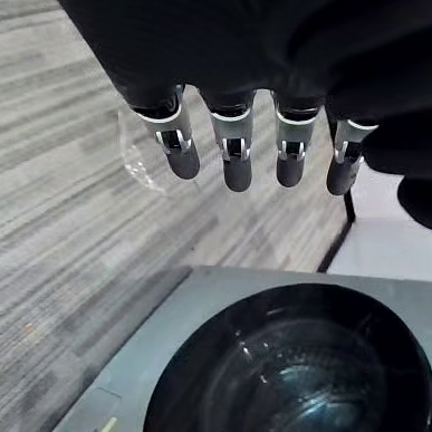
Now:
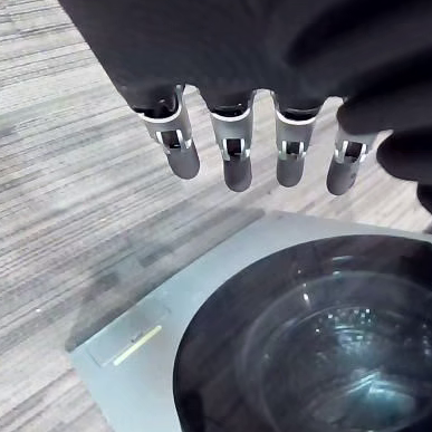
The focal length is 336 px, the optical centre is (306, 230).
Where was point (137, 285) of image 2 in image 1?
[77, 377]
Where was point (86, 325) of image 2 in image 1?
out of view
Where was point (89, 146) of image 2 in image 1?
[1, 256]
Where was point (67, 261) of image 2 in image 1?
out of view
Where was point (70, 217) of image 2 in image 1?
out of view
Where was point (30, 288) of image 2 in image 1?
out of view
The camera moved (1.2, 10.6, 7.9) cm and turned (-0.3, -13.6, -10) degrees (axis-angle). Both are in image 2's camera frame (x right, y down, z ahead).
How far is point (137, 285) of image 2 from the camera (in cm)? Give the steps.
In image 1: (77, 377)
Lens distortion: small
With the camera's turn undone = (77, 377) rotated by (0.3, 13.6, 10) degrees = (161, 327)
Disparity in y = 327 − 285 = 42 px
Pixels from centre = 327 − 230 = 97 px
Depth = (focal length × move down − pixels from centre × move ahead) ÷ disparity = (336 × 10.6 − 97 × 7.9) ÷ 42 = (3561.6 − 766.3) ÷ 42 = 2795.3 ÷ 42 = 66.6 cm
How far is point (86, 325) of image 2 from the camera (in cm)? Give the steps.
In image 1: out of view, so can't triangulate
Depth ≈ 61.1 cm
